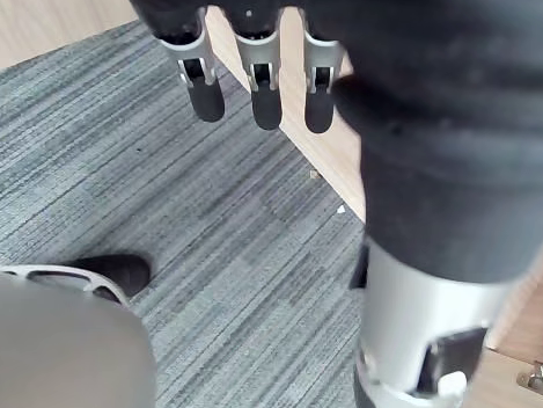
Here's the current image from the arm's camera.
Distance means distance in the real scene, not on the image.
The spot at pixel (10, 119) lies at a distance from the spot at pixel (126, 34) of about 0.218 m.
The z-distance from the camera to the spot at pixel (126, 34) is 0.606 m.
The distance between the camera and the spot at pixel (117, 158) comes out to 0.583 m.
The spot at pixel (247, 132) has a depth from the camera of 0.632 m.
